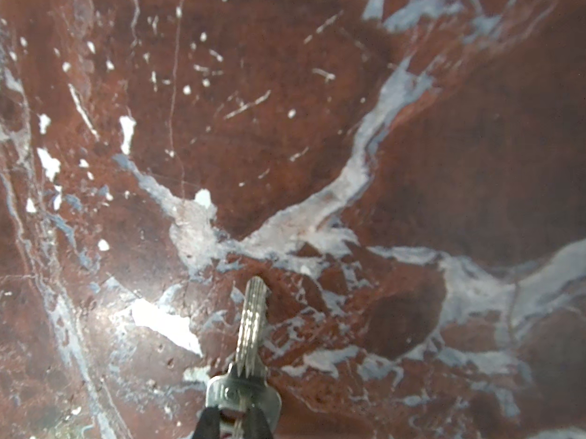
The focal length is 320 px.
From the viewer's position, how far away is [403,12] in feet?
0.29

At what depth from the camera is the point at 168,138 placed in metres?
0.09

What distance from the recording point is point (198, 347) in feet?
0.33

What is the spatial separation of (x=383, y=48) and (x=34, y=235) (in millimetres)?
117

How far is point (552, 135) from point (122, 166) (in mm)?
115

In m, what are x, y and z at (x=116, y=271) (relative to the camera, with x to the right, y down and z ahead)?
(-0.058, 0.016, 0.094)

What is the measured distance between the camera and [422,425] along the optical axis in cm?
10.6

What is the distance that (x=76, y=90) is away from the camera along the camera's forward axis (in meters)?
0.09

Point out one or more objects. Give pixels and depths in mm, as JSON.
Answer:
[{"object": "small silver metal key", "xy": [249, 328], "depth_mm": 98}]

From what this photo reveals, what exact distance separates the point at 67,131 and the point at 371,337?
11.0cm

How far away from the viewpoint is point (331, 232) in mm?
96

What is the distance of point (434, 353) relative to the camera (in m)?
0.10

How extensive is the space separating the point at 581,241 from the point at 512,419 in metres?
0.05

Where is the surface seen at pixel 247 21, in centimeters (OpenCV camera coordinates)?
(-1.3, -4.9, 8.6)

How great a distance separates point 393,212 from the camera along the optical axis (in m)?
0.10
